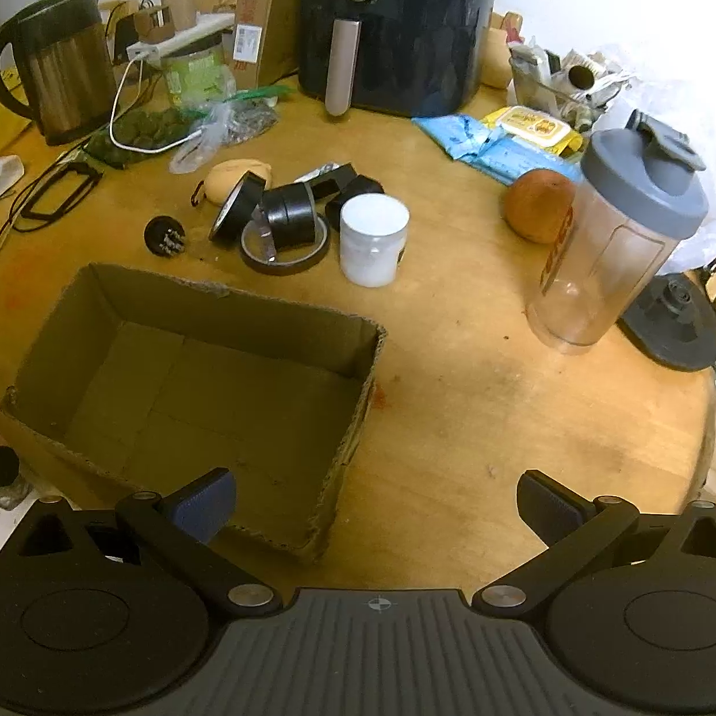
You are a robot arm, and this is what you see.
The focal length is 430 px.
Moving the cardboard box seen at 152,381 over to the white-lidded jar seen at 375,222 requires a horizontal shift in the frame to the right.
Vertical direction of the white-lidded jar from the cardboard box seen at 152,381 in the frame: up
